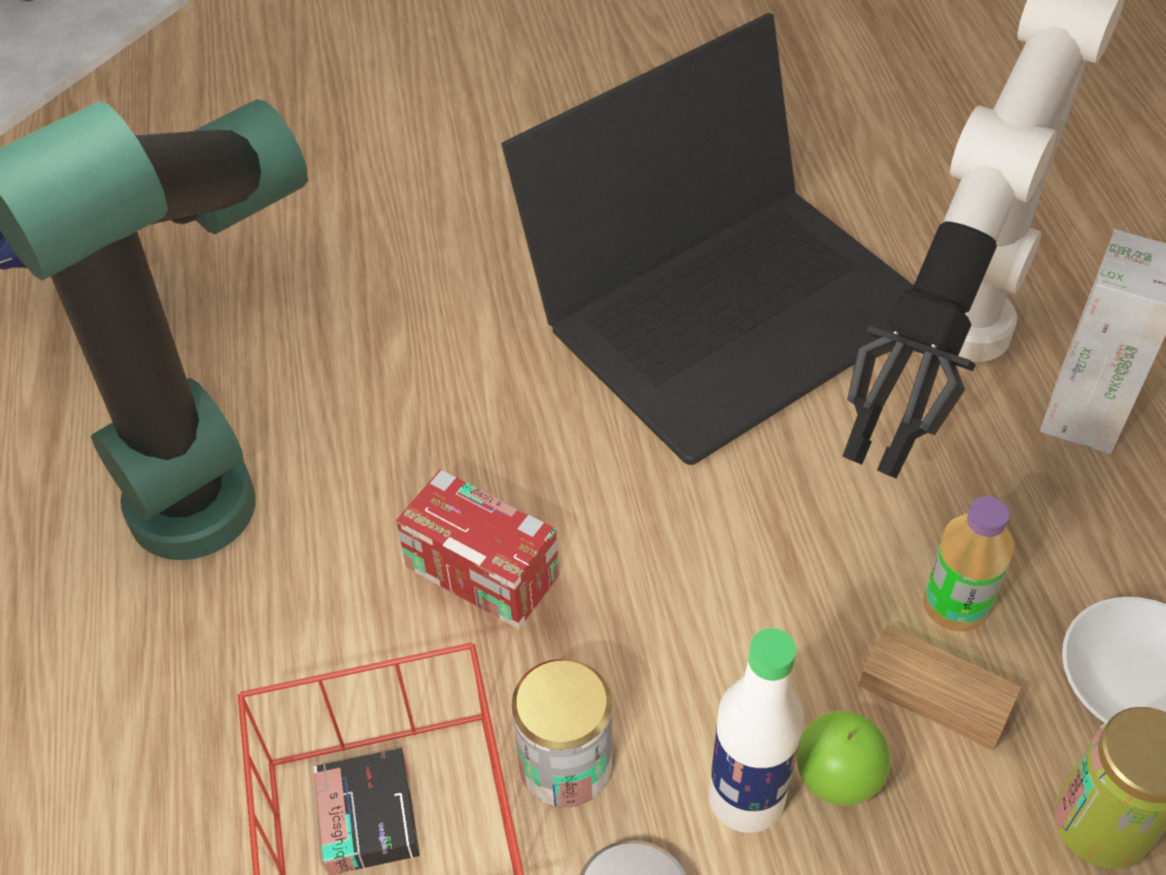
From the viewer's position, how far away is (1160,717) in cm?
96.9

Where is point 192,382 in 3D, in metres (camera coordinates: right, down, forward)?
(-0.335, -0.047, 1.181)

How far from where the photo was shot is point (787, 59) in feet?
5.446

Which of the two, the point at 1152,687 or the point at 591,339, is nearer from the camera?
the point at 1152,687

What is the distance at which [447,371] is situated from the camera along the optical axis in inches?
53.47

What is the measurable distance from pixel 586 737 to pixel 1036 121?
60.7cm

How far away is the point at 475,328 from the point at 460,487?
266mm

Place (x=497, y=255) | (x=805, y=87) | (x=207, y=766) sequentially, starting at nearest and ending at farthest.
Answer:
1. (x=207, y=766)
2. (x=497, y=255)
3. (x=805, y=87)

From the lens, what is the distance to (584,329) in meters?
1.374

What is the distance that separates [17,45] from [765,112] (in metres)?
0.932

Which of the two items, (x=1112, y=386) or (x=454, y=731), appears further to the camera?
(x=1112, y=386)

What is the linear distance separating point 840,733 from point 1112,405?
16.74 inches

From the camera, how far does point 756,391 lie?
1319 millimetres

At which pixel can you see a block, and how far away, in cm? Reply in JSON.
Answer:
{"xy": [940, 686], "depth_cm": 110.4}

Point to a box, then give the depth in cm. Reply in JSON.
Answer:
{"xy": [1112, 344], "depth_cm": 118.3}

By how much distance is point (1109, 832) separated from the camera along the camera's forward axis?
98.9 centimetres

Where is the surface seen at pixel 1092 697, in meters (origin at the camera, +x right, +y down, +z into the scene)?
(0.413, 0.211, 1.115)

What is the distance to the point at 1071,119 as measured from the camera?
1581mm

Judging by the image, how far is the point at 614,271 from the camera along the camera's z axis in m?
1.395
